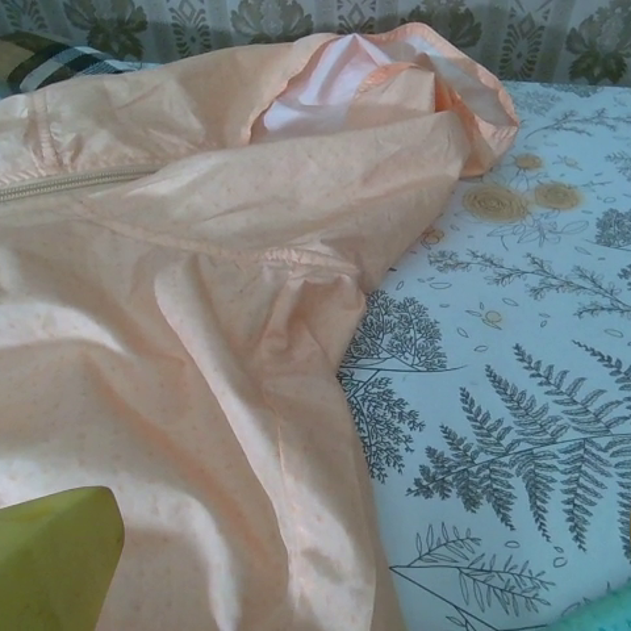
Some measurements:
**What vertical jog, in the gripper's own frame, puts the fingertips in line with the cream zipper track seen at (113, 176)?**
Up by 2.5 centimetres

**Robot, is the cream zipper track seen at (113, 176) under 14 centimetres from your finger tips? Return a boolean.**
False

